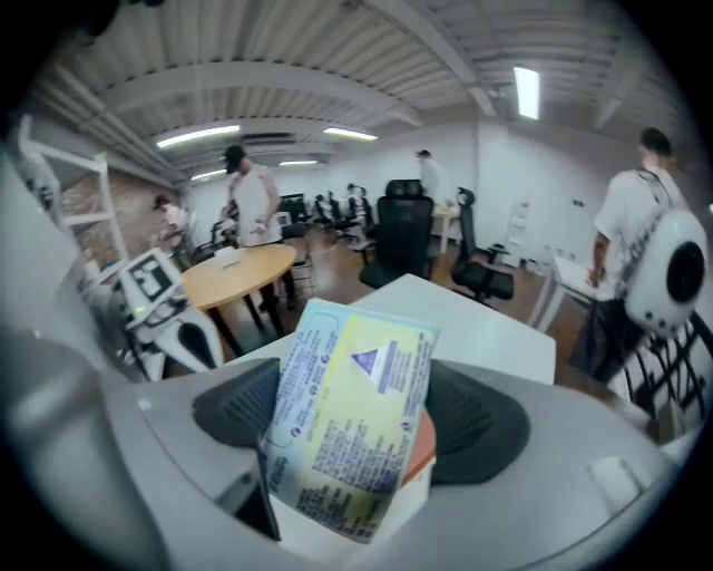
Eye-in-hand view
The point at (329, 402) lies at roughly 7.0 centimetres from the camera.
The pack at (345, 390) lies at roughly 7.3 centimetres from the camera.
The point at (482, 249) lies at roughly 240.6 centimetres from the camera.
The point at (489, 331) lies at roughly 38.6 centimetres from the camera.
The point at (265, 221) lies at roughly 134.5 centimetres from the camera.
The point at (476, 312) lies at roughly 46.1 centimetres from the camera.
